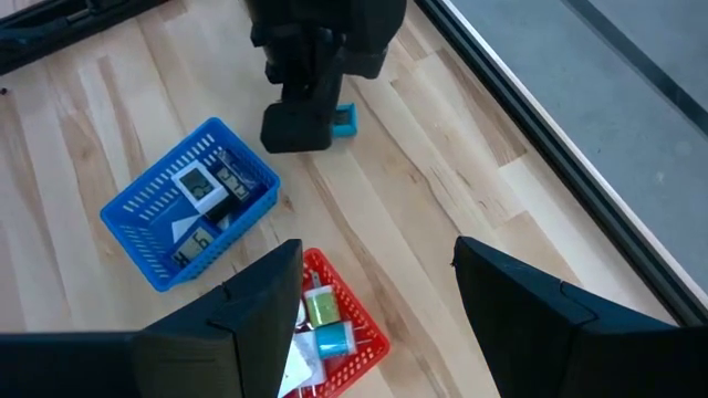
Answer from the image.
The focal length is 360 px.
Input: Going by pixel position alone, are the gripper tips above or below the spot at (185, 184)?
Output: Below
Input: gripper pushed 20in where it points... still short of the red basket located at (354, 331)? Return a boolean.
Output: False
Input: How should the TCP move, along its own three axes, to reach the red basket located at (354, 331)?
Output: 0.4in left; 7.1in down; 7.0in forward
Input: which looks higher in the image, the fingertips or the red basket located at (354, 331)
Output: The fingertips
